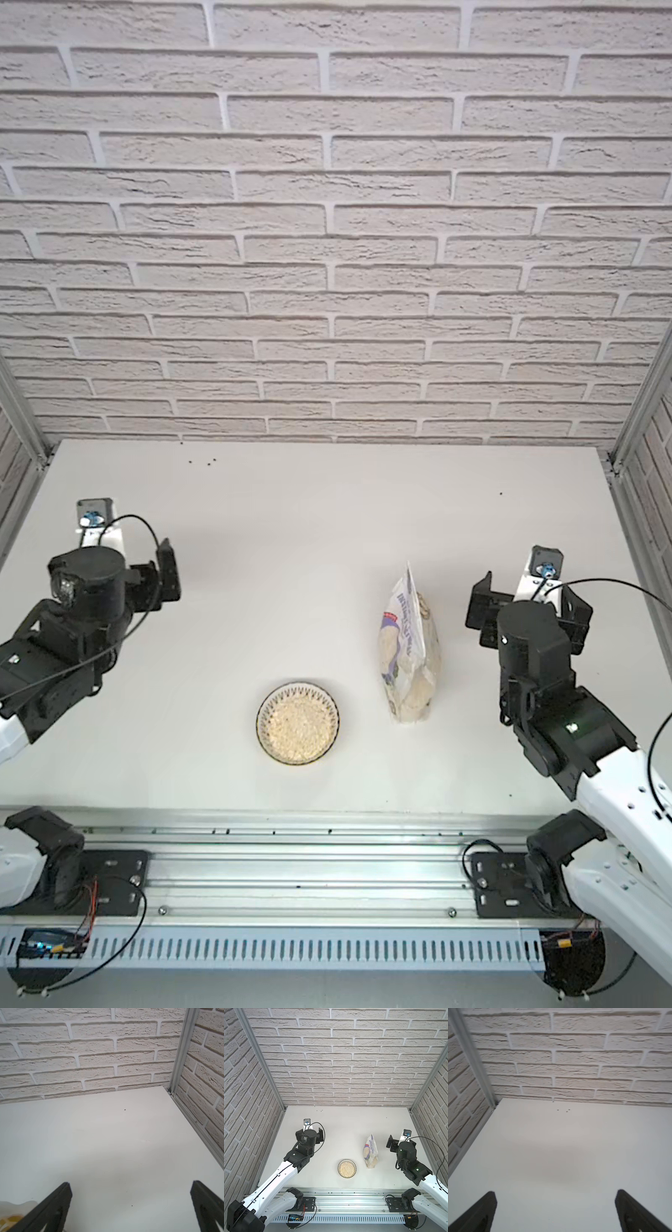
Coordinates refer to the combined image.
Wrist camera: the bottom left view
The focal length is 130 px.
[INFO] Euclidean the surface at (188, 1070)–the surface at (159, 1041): 16.4 centimetres
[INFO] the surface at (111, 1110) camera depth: 51.5 centimetres
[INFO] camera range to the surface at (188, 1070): 46.5 centimetres
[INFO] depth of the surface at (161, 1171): 31.8 centimetres
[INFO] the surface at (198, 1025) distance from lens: 38.4 centimetres
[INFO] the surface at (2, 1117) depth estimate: 54.7 centimetres
